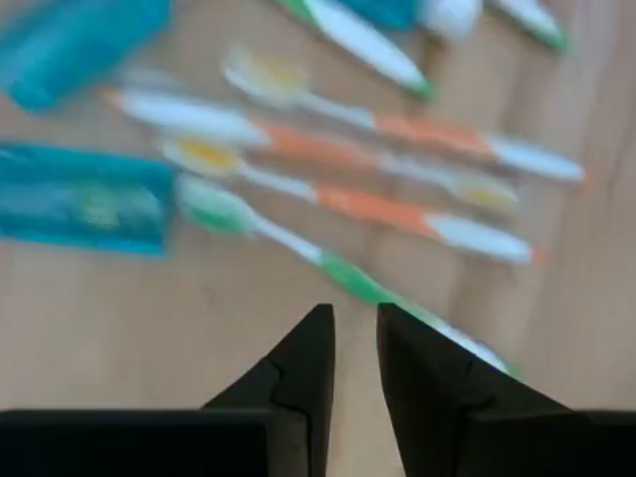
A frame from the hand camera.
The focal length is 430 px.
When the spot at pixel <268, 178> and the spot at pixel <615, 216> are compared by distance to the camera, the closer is the spot at pixel <268, 178>.
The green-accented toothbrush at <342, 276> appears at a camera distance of 19.5 cm.
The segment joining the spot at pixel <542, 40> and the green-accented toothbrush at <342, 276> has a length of 15.3 cm.
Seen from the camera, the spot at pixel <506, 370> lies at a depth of 21.5 cm.
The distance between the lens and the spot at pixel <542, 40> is 21.2 cm.
